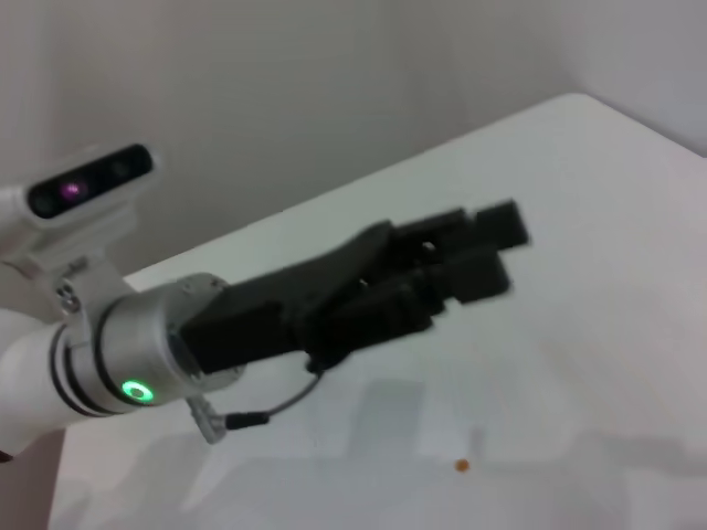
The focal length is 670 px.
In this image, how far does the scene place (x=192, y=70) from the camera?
91.4 centimetres

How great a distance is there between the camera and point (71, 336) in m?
0.345

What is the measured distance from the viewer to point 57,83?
0.903m

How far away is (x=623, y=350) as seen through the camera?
17.09 inches

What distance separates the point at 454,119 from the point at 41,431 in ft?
2.432

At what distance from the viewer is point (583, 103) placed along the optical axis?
0.720 metres

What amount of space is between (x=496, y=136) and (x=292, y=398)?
391 millimetres

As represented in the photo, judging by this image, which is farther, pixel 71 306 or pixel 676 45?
pixel 676 45

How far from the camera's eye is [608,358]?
43.3 cm

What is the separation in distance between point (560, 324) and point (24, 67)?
2.535 ft

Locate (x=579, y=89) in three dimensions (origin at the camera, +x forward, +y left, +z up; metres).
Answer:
(0.732, -0.237, 0.192)

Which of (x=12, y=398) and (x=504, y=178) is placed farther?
(x=504, y=178)

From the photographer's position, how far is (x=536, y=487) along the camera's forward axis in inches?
14.83

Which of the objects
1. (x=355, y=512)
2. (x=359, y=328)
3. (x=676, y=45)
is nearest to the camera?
(x=359, y=328)

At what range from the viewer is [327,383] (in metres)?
0.501

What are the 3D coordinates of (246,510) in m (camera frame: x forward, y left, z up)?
(0.432, 0.073, -0.157)

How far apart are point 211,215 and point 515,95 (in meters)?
0.495

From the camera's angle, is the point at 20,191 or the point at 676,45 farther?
the point at 676,45

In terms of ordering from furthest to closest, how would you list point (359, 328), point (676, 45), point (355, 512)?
point (676, 45)
point (355, 512)
point (359, 328)

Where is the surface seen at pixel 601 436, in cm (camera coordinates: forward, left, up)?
(38.9, -13.9, -9.8)

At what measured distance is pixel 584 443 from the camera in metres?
0.389

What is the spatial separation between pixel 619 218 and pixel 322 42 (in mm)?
523

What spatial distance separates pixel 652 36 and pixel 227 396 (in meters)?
0.483
